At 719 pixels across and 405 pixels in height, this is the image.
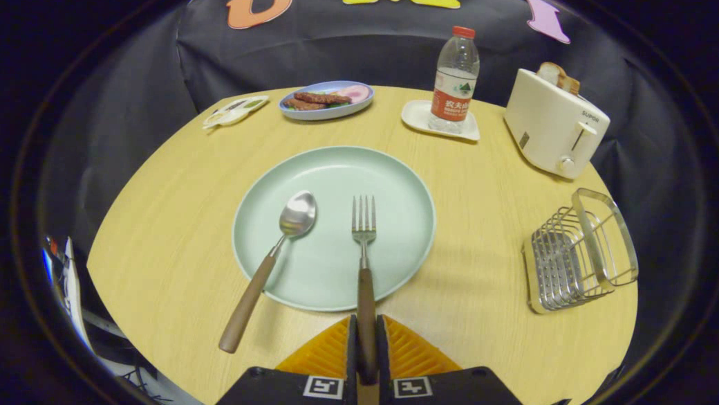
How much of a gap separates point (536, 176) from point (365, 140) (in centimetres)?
28.7

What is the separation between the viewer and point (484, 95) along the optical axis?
527 millimetres

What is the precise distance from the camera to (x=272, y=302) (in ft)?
0.568

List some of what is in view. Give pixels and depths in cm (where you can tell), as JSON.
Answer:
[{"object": "spoon", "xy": [263, 272], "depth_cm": 16.3}, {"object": "green plate", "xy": [398, 176], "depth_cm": 24.7}, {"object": "fork", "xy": [364, 259], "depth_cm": 18.4}, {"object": "wire holder", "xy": [578, 253]}, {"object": "wooden table", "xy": [474, 294], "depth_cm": 16.7}]

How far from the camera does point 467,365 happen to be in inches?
4.67

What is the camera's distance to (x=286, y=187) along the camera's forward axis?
0.865 feet

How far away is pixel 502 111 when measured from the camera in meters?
0.424

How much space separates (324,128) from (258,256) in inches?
10.80

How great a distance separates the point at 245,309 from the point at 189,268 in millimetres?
136

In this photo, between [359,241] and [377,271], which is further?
[359,241]

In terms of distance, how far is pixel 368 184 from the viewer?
25.9cm

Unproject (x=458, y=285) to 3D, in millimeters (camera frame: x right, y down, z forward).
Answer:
(90, 85, 175)

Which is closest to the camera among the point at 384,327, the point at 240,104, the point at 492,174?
the point at 384,327

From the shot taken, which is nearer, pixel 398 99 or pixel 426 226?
pixel 426 226

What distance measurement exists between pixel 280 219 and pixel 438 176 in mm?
200

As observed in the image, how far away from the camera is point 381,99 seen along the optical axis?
45.7 centimetres

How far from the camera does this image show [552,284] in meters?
0.131

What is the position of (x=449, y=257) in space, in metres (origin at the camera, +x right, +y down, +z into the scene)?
(0.086, 0.059, 0.196)
